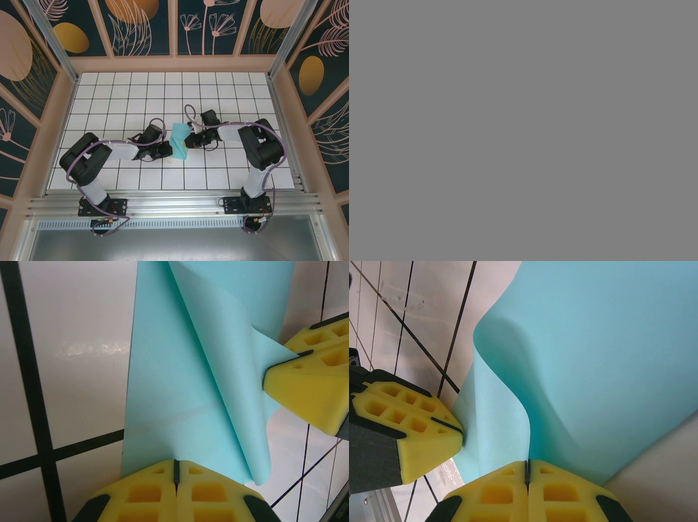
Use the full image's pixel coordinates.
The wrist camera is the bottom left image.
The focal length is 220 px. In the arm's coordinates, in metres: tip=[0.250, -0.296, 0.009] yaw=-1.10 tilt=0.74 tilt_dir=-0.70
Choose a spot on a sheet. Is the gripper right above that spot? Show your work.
Sheet: pixel (179, 397)
Going straight down, the gripper lands at: (172, 468)
Offset right in the picture ≈ 0.004 m
Offset up in the picture ≈ 0.032 m
Picture right, in the arm's axes = (cos(yaw), sin(yaw)) = (cos(-1.10), sin(-1.10)) = (0.454, -0.891)
Picture up, in the arm's axes = (-sin(yaw), cos(yaw)) = (0.891, 0.454)
Move = offset right * picture right + offset up * picture up = 0.004 * (0.454, -0.891) + 0.032 * (0.891, 0.454) = (0.030, 0.011) m
Target = tip + move = (0.250, -0.296) + (0.030, 0.011) = (0.280, -0.285) m
Length of the move = sqrt(0.030^2 + 0.011^2) = 0.032 m
Lined up (within 0.02 m)? 0.032 >= 0.02, so no
